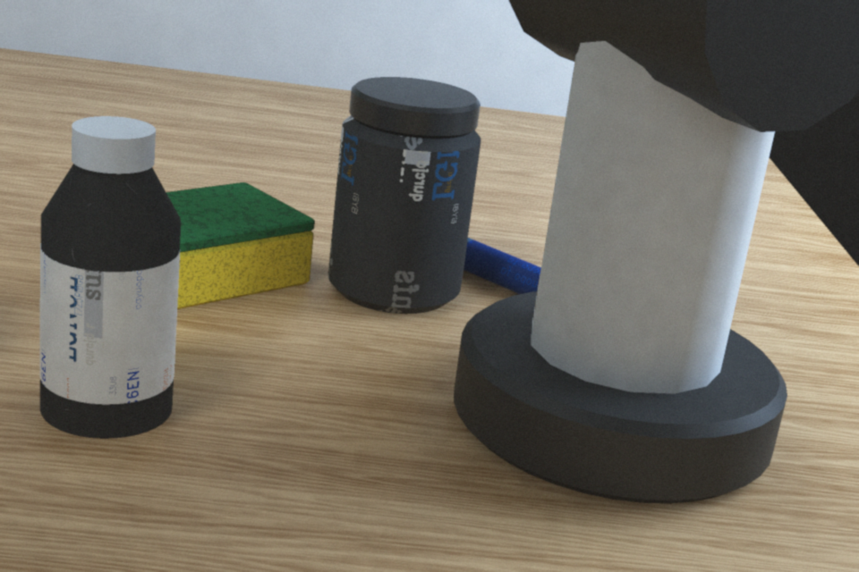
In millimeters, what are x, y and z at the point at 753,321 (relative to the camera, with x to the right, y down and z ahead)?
(175, 19, 679)

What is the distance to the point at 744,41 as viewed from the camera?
422 mm

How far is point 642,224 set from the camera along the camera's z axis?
47.4 cm

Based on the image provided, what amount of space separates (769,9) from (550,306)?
0.149 meters

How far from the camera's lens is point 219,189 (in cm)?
66.7

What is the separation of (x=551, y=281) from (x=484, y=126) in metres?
0.506

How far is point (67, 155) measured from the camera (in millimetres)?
806

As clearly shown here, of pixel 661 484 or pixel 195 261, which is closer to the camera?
pixel 661 484

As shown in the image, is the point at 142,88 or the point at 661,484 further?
the point at 142,88

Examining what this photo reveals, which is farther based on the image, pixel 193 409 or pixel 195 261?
pixel 195 261

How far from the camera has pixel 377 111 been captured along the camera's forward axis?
0.594 metres

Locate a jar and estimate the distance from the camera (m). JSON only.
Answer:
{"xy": [404, 194], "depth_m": 0.601}

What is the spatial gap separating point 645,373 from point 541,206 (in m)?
0.339

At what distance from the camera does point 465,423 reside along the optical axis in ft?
1.707

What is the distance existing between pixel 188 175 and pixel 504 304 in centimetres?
30.6

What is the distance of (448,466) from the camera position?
0.496 m

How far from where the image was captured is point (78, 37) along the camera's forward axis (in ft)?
3.436

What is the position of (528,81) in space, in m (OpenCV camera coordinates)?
(0.083, -0.171, 1.052)
